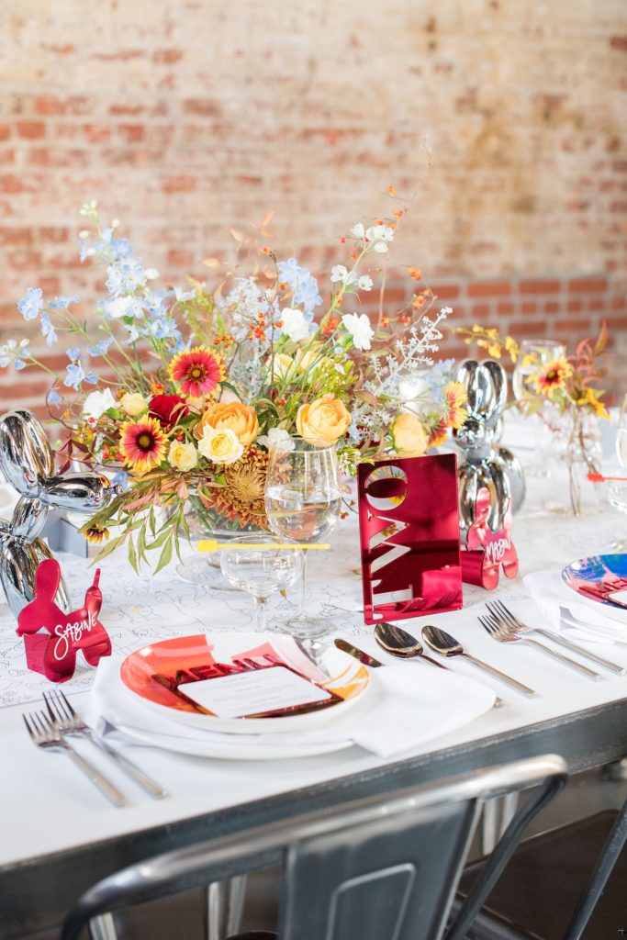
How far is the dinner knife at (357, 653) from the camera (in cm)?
122.1
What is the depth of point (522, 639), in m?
1.312
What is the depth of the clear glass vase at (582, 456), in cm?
198.6
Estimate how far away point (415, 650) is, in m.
1.276
